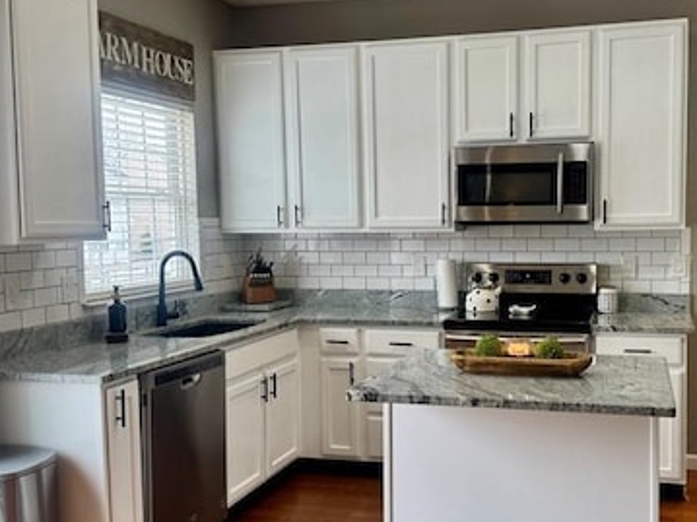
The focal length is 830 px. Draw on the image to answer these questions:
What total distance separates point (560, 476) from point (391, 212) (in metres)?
2.31

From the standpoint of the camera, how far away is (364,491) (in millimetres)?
4334

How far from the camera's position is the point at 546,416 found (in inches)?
101

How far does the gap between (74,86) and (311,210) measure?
1.73 meters

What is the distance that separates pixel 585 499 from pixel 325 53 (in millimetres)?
3003

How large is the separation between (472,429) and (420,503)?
314mm

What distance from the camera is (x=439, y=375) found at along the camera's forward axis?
2.67 metres

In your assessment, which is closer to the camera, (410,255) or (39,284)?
(39,284)

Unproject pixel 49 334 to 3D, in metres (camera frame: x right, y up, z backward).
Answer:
(-1.24, -0.31, -3.59)

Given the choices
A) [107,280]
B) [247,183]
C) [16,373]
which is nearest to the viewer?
[16,373]

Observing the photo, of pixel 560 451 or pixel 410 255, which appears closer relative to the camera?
pixel 560 451

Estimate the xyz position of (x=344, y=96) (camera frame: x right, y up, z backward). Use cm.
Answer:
(-1, 91, -466)

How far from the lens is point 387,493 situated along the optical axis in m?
2.76

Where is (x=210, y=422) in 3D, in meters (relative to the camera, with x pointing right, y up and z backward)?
(-0.59, -0.70, -3.63)

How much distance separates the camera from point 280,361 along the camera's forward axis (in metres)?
4.35

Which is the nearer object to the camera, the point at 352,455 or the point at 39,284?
the point at 39,284

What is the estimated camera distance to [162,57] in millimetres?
4412

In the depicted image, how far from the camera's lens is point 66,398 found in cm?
301

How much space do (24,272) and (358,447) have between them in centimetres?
198

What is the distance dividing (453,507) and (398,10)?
313cm

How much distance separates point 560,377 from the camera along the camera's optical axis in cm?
262

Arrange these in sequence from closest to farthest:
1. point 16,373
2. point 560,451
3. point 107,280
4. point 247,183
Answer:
point 560,451 < point 16,373 < point 107,280 < point 247,183

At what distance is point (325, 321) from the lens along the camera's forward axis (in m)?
4.53
